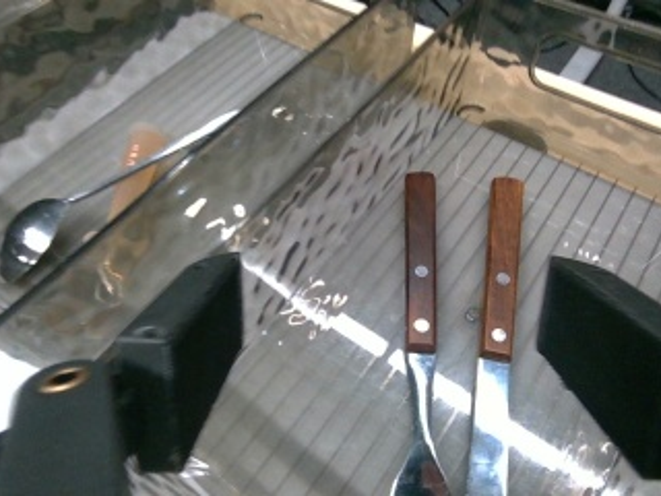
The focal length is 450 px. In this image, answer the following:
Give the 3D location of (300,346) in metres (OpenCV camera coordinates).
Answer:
(-0.013, 0.044, 0.204)

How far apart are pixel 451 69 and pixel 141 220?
0.176 m

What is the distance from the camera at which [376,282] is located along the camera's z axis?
0.218 metres

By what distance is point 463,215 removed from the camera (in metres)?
0.236

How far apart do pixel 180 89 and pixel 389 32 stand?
0.151 metres

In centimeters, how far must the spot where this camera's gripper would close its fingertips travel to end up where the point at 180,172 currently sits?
9.5

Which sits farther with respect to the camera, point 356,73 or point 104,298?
point 356,73

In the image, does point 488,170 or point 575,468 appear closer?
point 575,468

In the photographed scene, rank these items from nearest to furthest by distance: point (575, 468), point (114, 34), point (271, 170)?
1. point (575, 468)
2. point (271, 170)
3. point (114, 34)

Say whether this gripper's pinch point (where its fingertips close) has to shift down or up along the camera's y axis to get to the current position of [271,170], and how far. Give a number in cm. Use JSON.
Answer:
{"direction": "up", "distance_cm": 4.3}

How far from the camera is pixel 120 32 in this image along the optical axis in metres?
0.289

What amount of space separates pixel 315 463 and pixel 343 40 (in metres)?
0.185

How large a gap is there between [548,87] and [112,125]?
0.870ft

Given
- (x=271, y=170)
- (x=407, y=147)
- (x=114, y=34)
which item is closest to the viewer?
(x=271, y=170)

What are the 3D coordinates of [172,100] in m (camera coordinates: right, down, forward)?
(-0.105, -0.098, 0.302)

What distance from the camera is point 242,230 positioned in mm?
159

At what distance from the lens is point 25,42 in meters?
0.257

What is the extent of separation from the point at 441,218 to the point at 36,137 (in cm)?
24.2

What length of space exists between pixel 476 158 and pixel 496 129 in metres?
0.028

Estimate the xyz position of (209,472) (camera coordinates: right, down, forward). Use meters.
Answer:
(-0.048, 0.090, 0.181)

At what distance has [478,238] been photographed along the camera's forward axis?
0.229 m

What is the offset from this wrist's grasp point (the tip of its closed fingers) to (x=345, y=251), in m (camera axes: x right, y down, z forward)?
(-0.005, -0.005, 0.116)

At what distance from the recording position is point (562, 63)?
23.0cm

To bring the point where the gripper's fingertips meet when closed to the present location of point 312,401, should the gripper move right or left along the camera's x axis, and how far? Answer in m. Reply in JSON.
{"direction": "left", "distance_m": 0.020}

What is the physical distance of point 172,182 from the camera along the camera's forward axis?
0.167 m

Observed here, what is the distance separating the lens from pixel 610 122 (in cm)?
23.0
